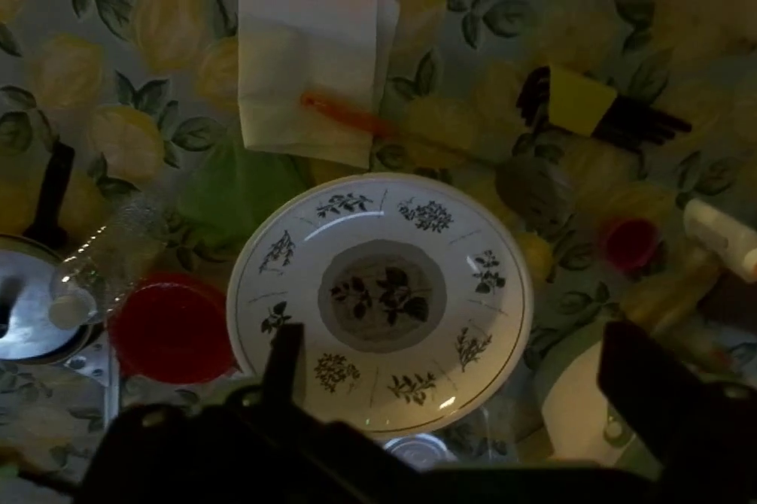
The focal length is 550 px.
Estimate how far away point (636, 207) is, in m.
0.605
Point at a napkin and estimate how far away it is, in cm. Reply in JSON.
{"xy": [308, 64], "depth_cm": 53.2}
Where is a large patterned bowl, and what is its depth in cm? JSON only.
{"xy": [387, 377], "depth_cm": 67.5}
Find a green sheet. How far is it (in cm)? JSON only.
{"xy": [236, 192], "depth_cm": 59.6}
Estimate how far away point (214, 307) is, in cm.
62.7
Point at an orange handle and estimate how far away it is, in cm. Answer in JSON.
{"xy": [350, 113], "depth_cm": 54.7}
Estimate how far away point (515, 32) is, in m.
0.525
